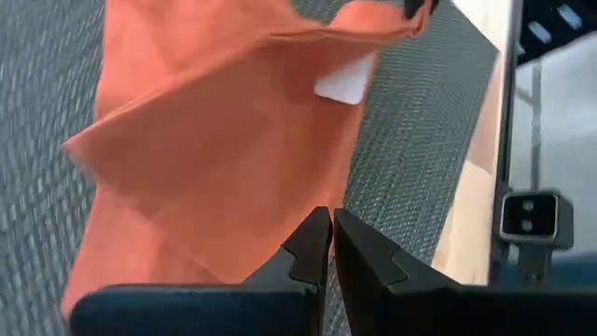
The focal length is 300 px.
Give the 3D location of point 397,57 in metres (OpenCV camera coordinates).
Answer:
(0.091, -0.106, 0.281)

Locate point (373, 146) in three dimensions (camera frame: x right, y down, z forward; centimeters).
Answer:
(6.0, -2.0, 24.7)

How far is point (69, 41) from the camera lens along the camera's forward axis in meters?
0.176

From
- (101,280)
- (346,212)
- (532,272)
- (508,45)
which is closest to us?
(346,212)

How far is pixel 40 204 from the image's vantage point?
0.509 ft

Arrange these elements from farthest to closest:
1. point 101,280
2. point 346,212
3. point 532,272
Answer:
point 532,272, point 101,280, point 346,212

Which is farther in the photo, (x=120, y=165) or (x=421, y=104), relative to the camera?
(x=421, y=104)

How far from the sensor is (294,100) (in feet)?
0.695

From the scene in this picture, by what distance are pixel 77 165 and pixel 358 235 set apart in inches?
6.39

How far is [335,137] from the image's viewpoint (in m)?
0.220

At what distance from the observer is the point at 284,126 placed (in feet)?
0.678

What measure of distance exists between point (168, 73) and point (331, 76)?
108 mm

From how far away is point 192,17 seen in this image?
197 millimetres

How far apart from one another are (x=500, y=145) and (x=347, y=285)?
1.012 ft

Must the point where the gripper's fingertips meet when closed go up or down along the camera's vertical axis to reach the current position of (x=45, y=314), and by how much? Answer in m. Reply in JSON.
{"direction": "down", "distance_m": 0.051}

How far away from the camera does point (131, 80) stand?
17.9 cm

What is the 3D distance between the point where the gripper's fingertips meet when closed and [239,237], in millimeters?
90

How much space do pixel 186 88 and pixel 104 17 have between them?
71 millimetres

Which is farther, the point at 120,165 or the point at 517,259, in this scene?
the point at 517,259

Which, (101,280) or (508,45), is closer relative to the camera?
(101,280)

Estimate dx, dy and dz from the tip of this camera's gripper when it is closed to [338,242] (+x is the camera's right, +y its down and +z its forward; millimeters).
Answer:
(1, 2, -19)

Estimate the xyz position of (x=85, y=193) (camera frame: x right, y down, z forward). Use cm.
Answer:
(-11.7, 1.3, 16.3)

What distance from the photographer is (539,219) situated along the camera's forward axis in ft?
0.849

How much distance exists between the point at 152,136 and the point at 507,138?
0.341 meters

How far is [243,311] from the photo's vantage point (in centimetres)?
3.4

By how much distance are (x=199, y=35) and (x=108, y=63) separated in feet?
0.186

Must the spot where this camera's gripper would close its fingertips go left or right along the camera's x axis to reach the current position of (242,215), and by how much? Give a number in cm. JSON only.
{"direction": "left", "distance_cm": 4.6}
